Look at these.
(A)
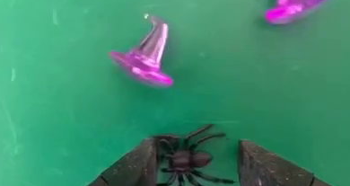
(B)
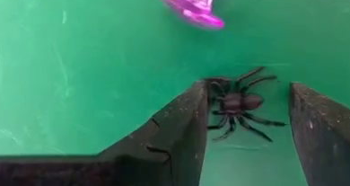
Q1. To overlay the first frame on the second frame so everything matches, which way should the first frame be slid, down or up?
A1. up

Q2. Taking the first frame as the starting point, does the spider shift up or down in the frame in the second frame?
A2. up

